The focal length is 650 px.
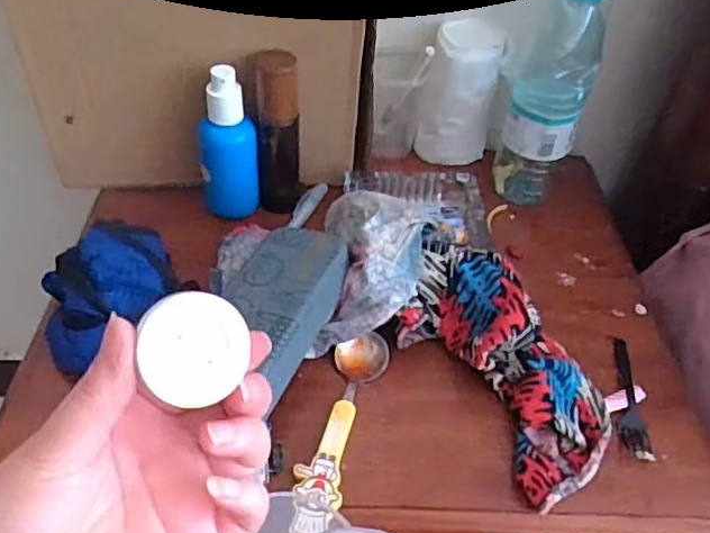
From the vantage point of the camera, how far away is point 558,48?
1.691 feet

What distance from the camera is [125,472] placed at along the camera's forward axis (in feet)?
0.840

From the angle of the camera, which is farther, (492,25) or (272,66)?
(492,25)

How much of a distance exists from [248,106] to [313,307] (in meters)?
0.182

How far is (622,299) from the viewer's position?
543 mm

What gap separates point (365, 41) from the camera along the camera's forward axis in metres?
0.511

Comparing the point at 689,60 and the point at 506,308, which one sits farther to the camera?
the point at 689,60

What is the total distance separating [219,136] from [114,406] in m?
0.339

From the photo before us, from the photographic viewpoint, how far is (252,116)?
52.7cm

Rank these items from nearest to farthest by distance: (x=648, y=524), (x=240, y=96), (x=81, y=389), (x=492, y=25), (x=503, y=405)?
1. (x=81, y=389)
2. (x=648, y=524)
3. (x=503, y=405)
4. (x=240, y=96)
5. (x=492, y=25)

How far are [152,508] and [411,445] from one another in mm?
221

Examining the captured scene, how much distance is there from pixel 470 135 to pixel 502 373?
0.265 meters

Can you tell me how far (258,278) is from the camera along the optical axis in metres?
0.454

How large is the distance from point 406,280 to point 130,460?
25.8cm

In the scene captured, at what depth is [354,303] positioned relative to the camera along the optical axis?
1.552 feet

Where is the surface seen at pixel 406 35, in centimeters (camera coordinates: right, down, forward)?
(4.6, -20.8, 58.5)

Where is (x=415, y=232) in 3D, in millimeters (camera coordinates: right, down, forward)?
(45, -26, 487)

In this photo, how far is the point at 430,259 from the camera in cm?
48.4

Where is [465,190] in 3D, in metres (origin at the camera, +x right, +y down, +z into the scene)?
(0.100, -0.068, 0.586)

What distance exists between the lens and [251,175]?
0.562 meters

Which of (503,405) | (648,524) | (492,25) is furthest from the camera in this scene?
(492,25)

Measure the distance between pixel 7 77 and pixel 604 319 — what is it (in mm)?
645

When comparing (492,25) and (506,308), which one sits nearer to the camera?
(506,308)
